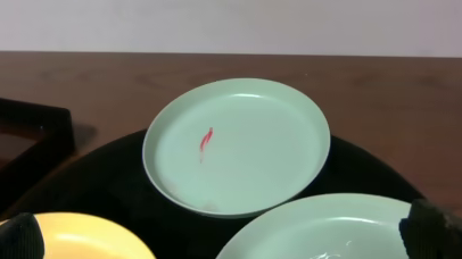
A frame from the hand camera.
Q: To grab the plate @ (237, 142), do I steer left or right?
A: right
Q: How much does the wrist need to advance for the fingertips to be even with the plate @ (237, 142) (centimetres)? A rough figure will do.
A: 26 cm
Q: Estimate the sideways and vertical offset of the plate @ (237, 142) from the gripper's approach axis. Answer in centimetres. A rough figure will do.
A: 2 cm right; 13 cm down
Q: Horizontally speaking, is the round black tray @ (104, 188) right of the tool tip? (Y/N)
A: N
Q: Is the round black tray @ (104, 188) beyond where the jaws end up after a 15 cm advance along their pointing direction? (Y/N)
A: Y
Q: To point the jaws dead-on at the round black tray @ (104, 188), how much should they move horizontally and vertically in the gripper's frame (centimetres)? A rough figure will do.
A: 11 cm left; 16 cm down
